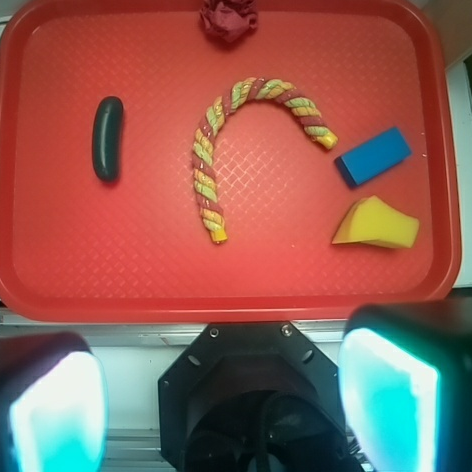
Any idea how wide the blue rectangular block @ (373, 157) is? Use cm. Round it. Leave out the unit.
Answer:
3
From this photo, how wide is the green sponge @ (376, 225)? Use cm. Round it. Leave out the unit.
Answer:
4
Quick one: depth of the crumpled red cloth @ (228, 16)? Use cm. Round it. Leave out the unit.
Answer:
27
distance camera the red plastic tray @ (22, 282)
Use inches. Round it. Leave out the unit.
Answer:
11
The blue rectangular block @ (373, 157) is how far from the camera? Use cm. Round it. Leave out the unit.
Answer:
29
